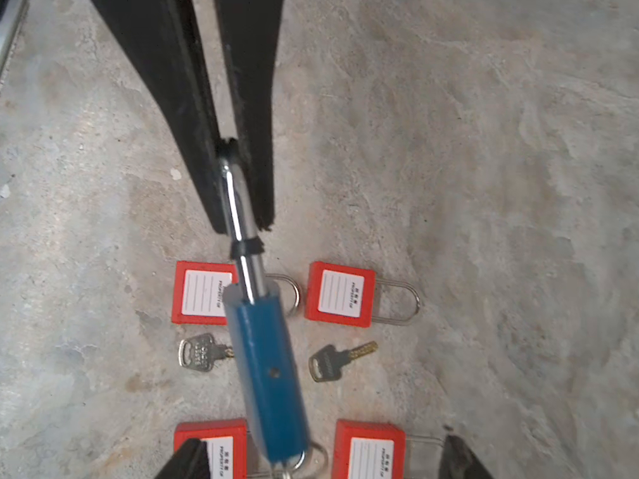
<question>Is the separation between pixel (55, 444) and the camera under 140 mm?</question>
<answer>no</answer>
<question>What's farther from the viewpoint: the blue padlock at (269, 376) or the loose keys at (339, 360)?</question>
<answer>the loose keys</answer>
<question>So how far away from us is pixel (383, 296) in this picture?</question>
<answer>332 mm</answer>
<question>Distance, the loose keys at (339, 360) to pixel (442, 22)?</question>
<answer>284 mm</answer>
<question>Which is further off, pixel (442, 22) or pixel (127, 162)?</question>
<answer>pixel (442, 22)</answer>
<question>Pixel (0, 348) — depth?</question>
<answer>275 mm</answer>
